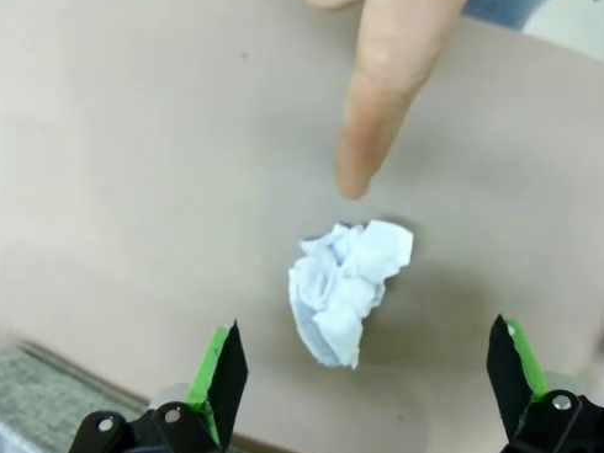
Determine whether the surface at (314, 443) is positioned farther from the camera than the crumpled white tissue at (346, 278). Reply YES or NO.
YES.
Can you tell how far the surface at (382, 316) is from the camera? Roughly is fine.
21 centimetres.
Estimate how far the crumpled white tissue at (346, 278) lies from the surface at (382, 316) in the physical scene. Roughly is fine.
5 centimetres.
